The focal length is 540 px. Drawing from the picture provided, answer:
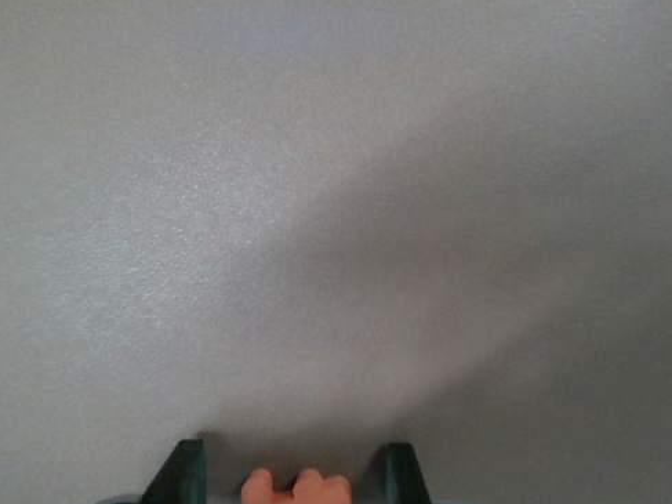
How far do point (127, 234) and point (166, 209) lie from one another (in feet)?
0.05

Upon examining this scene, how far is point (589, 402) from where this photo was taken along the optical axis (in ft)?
0.48

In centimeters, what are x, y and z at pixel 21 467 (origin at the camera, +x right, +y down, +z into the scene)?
(-9.8, 6.7, 16.1)

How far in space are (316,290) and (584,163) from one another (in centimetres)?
8.1

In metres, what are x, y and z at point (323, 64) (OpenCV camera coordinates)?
(-0.003, -0.052, 0.150)

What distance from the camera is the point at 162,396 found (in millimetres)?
157

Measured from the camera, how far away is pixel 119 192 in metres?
0.16

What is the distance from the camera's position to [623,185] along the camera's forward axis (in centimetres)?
14.5

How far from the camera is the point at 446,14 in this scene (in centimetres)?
14.7

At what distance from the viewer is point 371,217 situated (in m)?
0.15

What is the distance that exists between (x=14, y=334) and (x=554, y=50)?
17.6 centimetres

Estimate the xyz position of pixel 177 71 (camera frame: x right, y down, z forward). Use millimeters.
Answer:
(-45, -51, 153)

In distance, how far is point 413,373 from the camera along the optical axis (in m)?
0.15

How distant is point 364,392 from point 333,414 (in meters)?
0.01

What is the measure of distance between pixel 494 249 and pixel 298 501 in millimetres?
89

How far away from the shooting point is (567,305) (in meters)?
0.15

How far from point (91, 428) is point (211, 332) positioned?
4.9 centimetres

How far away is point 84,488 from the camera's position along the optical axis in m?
0.16
